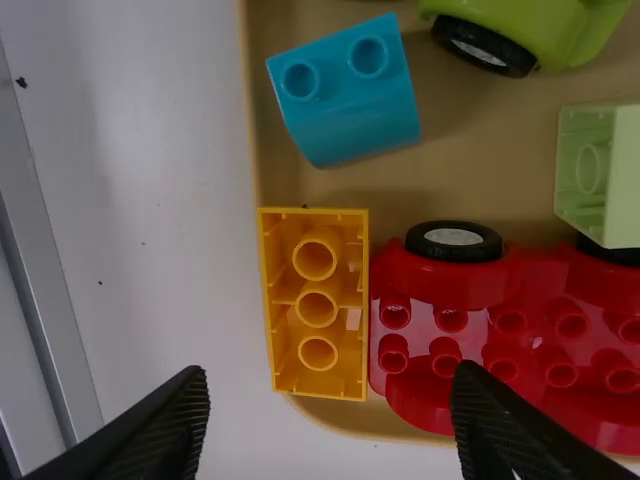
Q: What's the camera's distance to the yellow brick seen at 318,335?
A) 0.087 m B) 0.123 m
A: B
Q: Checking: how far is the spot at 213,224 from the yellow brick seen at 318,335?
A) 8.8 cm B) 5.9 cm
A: B
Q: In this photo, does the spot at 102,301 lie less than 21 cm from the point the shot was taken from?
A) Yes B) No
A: A
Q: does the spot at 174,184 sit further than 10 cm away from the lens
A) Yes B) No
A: A
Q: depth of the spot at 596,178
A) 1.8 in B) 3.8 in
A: B
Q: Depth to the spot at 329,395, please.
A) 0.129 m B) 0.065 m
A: A
